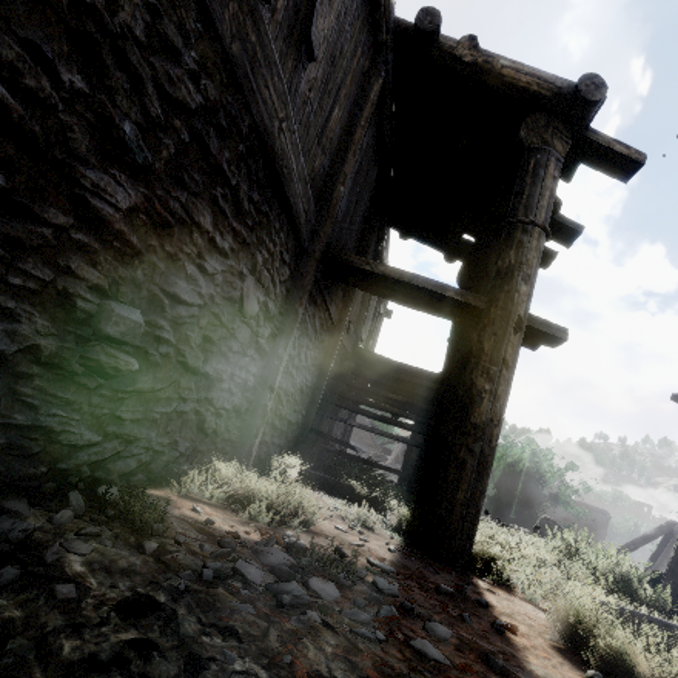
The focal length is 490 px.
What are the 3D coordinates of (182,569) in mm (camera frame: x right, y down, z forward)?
(-599, 882, 1827)

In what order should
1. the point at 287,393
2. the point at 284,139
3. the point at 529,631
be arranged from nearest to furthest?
1. the point at 529,631
2. the point at 284,139
3. the point at 287,393

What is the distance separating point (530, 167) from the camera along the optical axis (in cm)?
525

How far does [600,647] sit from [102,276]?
298cm

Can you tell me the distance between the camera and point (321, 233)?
17.1ft

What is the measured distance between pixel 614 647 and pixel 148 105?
11.0ft

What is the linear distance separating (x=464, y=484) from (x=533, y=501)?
37.8 meters

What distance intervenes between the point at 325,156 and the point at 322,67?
936 mm

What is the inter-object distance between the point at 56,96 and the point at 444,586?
3.14m

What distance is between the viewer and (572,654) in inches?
106

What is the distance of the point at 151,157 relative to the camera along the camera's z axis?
2136mm

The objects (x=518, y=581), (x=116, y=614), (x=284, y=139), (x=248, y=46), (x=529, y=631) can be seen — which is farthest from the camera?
(x=518, y=581)

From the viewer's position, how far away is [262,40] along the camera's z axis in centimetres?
275

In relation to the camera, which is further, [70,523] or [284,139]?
[284,139]

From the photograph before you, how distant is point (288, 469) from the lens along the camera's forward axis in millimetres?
5655

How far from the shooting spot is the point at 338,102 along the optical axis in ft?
15.9

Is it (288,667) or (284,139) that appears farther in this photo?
(284,139)

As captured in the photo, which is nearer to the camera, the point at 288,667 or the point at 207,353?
the point at 288,667

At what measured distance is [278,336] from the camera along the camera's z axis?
15.9ft

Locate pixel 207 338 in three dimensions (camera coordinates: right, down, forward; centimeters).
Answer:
(-87, 0, 319)

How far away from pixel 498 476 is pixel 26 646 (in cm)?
3968

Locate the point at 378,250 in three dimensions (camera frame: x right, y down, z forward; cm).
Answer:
(79, -180, 1021)

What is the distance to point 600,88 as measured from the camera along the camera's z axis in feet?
17.4
